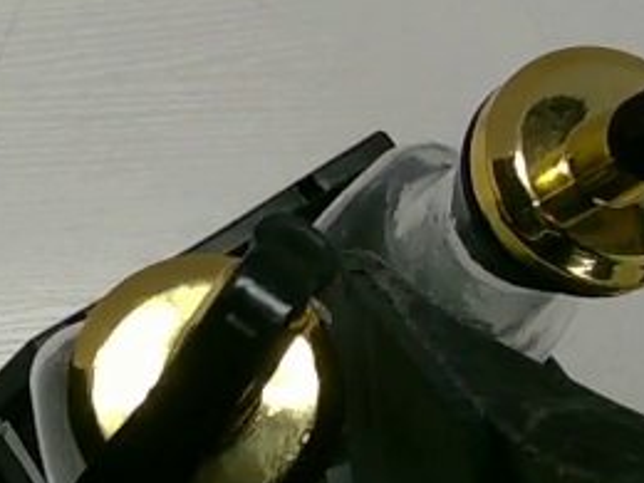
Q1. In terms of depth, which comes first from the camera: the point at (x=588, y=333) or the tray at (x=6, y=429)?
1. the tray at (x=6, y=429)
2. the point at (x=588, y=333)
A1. 1. the tray at (x=6, y=429)

